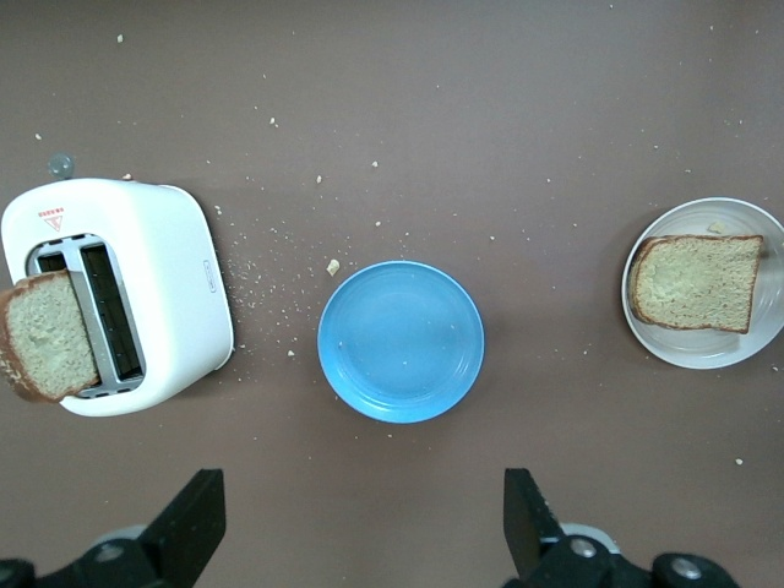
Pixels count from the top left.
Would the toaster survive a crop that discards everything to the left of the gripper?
No.
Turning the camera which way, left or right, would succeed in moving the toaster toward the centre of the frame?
Left.
